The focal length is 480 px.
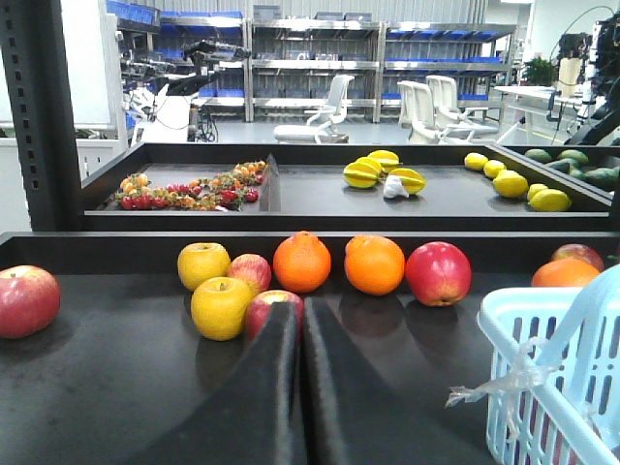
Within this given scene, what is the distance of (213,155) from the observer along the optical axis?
153.6 cm

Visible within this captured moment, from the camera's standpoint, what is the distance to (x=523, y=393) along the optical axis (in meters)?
0.377

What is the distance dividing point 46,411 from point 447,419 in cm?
40.9

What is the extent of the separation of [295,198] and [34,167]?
0.609m

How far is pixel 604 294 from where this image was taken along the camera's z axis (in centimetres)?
29.2

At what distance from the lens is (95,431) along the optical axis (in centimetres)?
46.9

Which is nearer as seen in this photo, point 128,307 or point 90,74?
point 128,307

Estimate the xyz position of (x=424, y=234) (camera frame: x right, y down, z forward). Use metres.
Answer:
(0.216, 0.039, 0.815)

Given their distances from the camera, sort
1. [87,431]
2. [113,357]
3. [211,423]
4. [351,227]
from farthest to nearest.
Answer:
[351,227], [113,357], [87,431], [211,423]

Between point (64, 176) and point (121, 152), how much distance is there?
61.5 centimetres

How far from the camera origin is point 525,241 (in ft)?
2.708

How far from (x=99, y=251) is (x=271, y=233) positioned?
0.925 feet

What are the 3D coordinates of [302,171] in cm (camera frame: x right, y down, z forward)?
(1.6, -12.5, 149.0)

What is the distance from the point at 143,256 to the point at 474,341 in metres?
0.523

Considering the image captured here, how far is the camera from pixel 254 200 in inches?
47.09

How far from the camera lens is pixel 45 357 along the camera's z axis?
0.580m

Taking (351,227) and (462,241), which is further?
(351,227)

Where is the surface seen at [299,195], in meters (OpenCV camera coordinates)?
(0.006, -0.044, 1.249)

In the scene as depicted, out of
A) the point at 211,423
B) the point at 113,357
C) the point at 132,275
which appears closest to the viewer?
the point at 211,423

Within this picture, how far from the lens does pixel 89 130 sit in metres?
1.419

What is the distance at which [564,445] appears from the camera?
32.0 cm

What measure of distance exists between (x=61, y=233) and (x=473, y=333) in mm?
643

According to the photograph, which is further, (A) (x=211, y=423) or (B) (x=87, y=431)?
(B) (x=87, y=431)
